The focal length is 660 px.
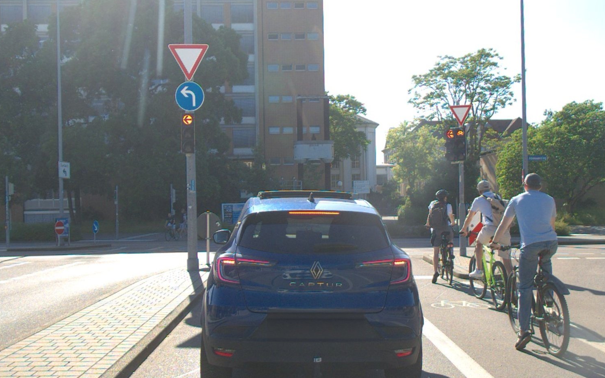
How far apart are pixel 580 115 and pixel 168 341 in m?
43.2

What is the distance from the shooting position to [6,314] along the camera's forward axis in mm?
9254

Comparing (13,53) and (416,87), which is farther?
(416,87)

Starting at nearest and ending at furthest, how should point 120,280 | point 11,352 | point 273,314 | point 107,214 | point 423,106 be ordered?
point 273,314 → point 11,352 → point 120,280 → point 107,214 → point 423,106

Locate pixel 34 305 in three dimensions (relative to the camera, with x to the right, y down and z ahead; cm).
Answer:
(-414, 172, 1017)

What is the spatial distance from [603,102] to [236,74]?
28905 millimetres

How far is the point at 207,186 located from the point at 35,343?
47.1m

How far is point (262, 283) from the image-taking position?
4.85 metres

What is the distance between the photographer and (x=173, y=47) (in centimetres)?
1381

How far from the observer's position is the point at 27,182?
46.8 metres

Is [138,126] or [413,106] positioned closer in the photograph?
[138,126]

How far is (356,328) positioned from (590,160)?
4049cm

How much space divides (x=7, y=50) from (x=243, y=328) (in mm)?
51856

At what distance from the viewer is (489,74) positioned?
2805 inches

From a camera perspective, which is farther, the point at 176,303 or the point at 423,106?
the point at 423,106

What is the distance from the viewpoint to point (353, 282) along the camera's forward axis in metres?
4.86

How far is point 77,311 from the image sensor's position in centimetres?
930

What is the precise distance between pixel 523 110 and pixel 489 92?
40547 mm

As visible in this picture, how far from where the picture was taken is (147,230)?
50.6 m

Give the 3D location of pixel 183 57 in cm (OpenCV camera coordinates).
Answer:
(-250, -264, 1381)

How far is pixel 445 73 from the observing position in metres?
72.4

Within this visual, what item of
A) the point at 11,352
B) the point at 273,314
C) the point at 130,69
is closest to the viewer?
the point at 273,314

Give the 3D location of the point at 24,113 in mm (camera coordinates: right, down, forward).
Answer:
(-22229, -5733, 52829)
